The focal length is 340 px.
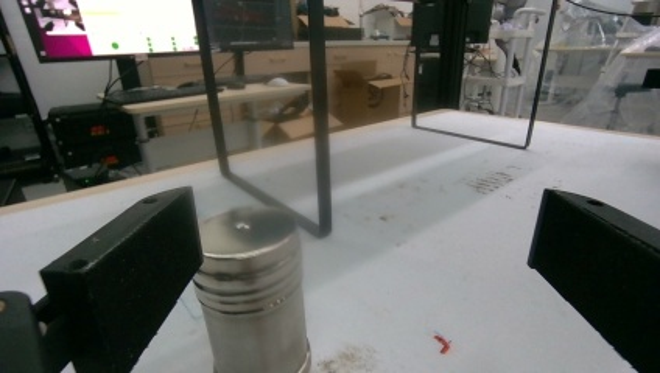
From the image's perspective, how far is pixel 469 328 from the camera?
181mm

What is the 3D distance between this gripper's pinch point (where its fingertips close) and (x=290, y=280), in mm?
37

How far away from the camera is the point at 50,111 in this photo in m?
2.272

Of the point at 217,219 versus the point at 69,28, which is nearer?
the point at 217,219

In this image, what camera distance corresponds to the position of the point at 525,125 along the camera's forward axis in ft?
1.993

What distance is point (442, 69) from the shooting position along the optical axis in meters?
1.581

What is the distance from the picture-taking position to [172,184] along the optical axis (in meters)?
0.383

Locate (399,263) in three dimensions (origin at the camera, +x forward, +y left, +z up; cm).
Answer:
(23.6, -4.8, -5.3)

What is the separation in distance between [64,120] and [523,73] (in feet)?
11.150

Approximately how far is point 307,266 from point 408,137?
14.40 inches

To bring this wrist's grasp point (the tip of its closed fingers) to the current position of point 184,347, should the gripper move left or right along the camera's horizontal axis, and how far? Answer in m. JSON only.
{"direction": "left", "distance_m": 0.085}

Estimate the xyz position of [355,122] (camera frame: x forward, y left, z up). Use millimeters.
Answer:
(2962, -220, 571)

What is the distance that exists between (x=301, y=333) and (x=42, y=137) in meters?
2.931

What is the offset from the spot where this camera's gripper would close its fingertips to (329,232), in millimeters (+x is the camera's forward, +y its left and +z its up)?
(163, 11, -29)

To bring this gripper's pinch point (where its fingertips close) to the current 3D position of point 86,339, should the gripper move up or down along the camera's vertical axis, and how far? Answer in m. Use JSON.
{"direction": "down", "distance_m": 0.018}

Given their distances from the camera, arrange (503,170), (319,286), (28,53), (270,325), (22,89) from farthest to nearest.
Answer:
(28,53) > (22,89) > (503,170) > (319,286) > (270,325)

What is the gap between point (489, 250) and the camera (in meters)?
0.247

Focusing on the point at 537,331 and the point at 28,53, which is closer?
the point at 537,331

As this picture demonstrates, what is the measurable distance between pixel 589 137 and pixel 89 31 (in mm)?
1624

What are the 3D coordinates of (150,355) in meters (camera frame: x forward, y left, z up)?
(0.170, 0.091, -0.085)

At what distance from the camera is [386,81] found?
2943mm

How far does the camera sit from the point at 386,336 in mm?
177

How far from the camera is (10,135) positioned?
7.659 ft

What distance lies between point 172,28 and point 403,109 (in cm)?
226.2

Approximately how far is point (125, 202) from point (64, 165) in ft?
8.314

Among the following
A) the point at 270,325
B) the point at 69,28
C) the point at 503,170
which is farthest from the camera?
the point at 69,28

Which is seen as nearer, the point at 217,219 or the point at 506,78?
the point at 217,219
